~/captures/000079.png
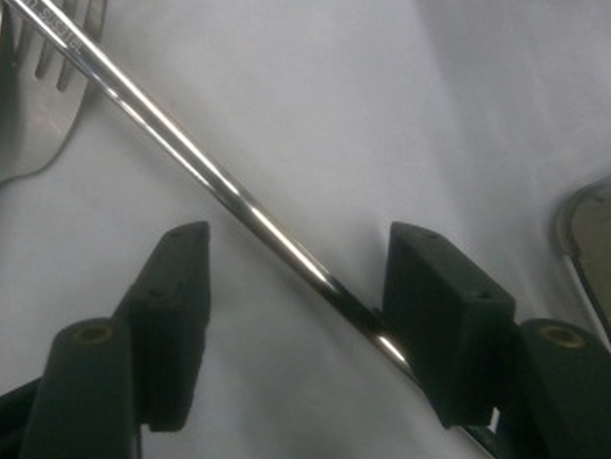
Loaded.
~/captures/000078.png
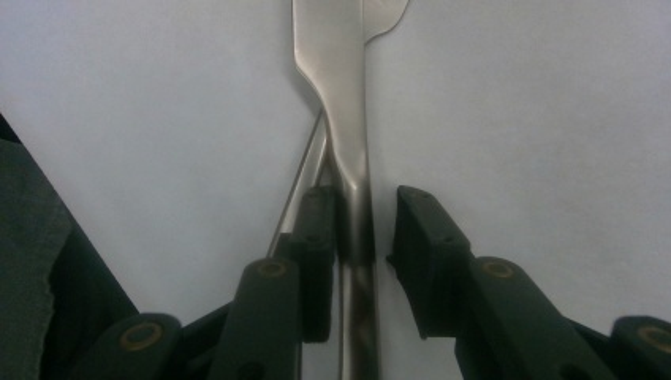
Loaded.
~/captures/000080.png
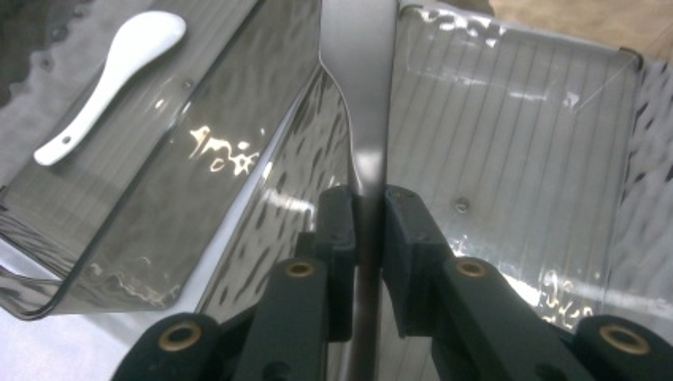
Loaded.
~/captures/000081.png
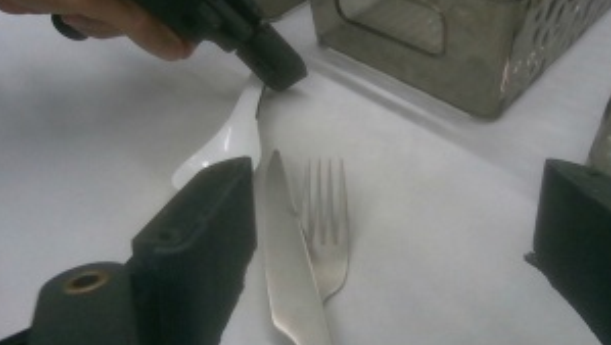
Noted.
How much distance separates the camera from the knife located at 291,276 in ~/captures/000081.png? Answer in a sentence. From where the picture was taken, the knife located at 291,276 in ~/captures/000081.png is about 19.2 centimetres away.
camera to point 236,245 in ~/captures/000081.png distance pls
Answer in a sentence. Point 236,245 in ~/captures/000081.png lies at roughly 8.9 centimetres from the camera.
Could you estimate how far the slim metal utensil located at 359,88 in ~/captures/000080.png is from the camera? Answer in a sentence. Judging by eye, the slim metal utensil located at 359,88 in ~/captures/000080.png is 8.0 centimetres from the camera.
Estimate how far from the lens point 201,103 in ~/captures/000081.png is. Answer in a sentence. Point 201,103 in ~/captures/000081.png appears at a camera distance of 30.1 centimetres.
